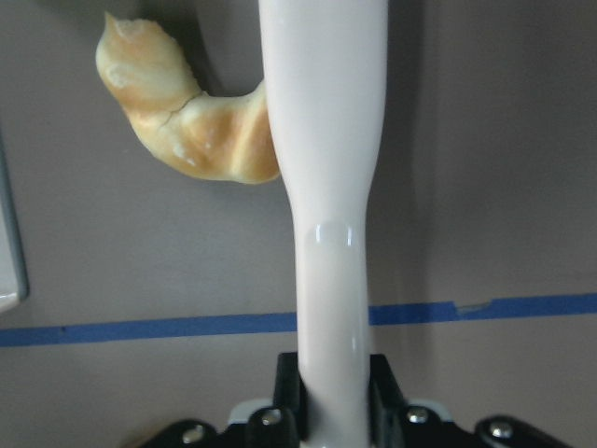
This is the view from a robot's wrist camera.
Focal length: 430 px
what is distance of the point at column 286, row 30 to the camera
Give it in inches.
5.4
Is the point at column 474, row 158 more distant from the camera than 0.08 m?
yes
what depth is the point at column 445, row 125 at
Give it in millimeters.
187
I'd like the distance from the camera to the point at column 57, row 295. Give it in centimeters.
21.9
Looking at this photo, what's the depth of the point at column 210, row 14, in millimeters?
184
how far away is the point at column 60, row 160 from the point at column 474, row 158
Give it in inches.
7.5
